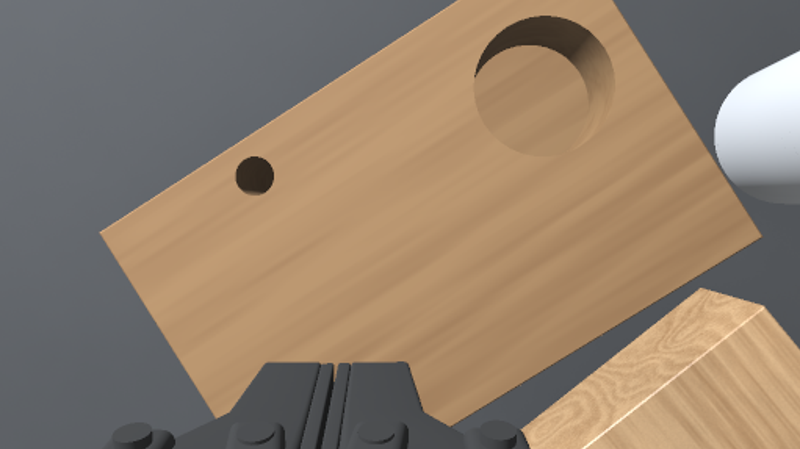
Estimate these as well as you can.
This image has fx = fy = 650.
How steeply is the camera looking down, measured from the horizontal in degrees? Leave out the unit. 87
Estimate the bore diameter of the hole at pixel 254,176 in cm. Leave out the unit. 1.2
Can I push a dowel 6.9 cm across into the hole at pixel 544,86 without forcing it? No
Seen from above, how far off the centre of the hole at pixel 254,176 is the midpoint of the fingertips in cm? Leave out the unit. 6.0
